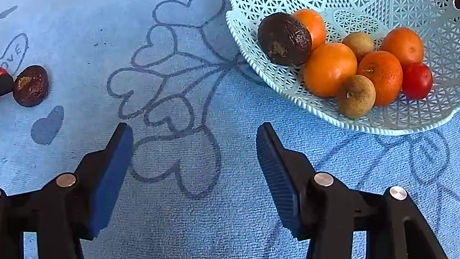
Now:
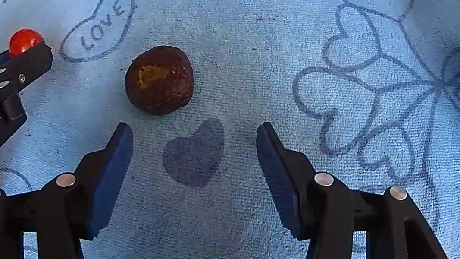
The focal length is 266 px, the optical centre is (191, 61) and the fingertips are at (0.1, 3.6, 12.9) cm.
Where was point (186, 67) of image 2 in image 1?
[42, 75]
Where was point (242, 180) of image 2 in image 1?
[70, 138]
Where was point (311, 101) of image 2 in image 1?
[117, 88]
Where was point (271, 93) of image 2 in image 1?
[94, 87]
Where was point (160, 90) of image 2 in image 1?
[26, 89]
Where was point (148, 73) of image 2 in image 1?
[23, 81]
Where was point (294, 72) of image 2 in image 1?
[110, 73]
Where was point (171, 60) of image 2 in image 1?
[34, 72]
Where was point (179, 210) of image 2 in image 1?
[36, 159]
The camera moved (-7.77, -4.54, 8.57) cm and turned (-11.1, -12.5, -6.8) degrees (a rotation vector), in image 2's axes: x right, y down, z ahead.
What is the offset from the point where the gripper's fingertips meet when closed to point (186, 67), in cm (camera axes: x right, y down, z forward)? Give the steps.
Same point in image 1: (42, 75)
Lens distortion: too large to triangulate
Depth by eye ≈ 13.8 cm
Right of the camera = (x − centre x) × depth / focal length = (186 − 191) × 13.8 / 266 = -0.3 cm
Down from the camera = (y − centre y) × depth / focal length = (67 − 61) × 13.8 / 266 = 0.3 cm
Offset = (right, down, depth) − fingertips = (-0.3, 0.3, 13.8) − (0.1, 3.6, 12.9) = (-0.4, -3.3, 0.9) cm
Between the fingers? no
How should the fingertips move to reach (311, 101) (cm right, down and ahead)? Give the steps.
Same point in image 1: (117, 88)
Lens distortion: too large to triangulate
Depth by eye ≈ 13.1 cm
Right of the camera ≈ 6.4 cm
Down from the camera ≈ 2.1 cm
Offset = (right, down, depth) − fingertips = (6.4, 2.1, 13.1) − (0.1, 3.6, 12.9) = (6.3, -1.5, 0.2) cm
Between the fingers? no
